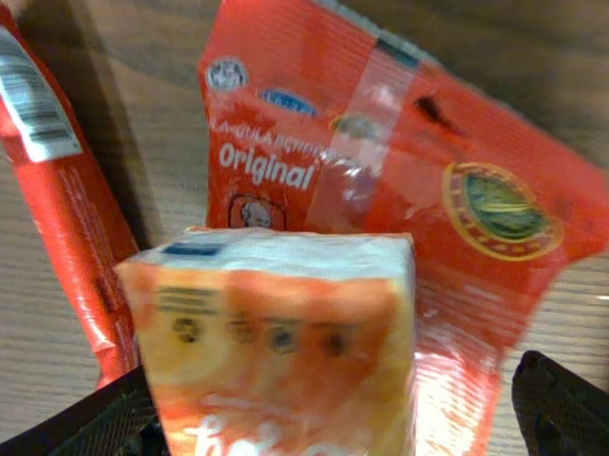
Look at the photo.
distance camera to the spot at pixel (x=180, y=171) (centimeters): 13
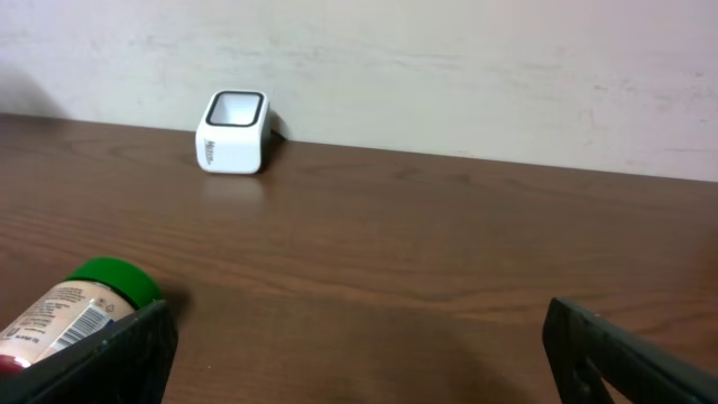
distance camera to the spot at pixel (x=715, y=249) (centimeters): 40
